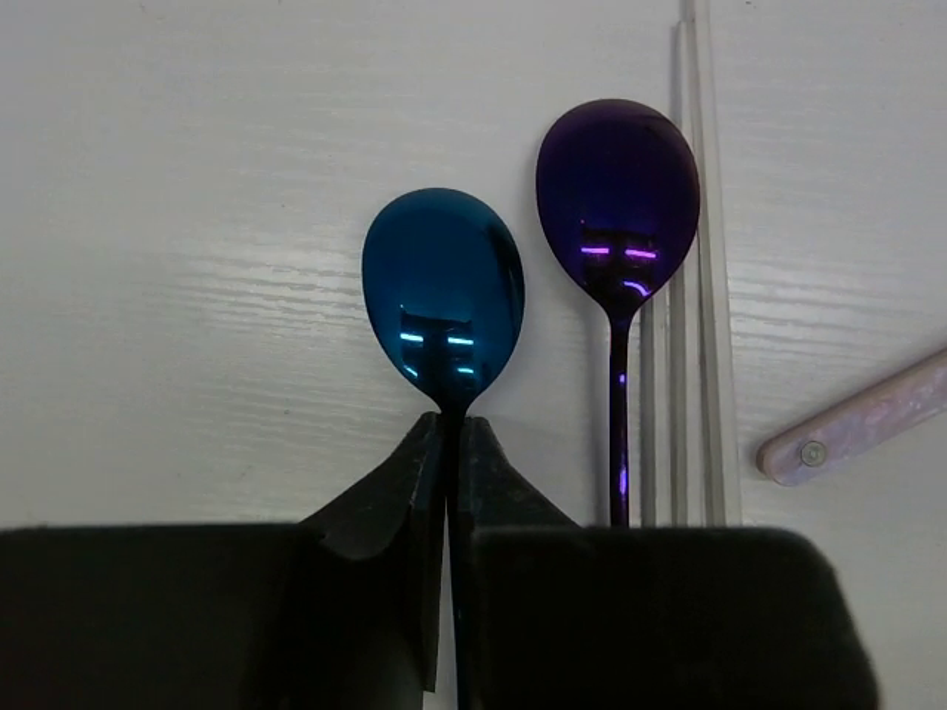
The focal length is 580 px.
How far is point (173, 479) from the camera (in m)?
0.15
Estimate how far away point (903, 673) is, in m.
0.15
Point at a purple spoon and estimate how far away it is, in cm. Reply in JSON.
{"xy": [616, 170], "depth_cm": 13.3}
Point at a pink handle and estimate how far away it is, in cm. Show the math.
Position in the image: (909, 398)
Opposite edges: (848, 400), (872, 447)
Span in pixels = sqrt((872 - 848)^2 + (447 - 400)^2) = 53 px
Physical span ≈ 1.3 cm
Distance from the camera = focal length * physical span / span in pixels = 580 * 1.3 / 53 = 14.2 cm
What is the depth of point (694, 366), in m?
0.15
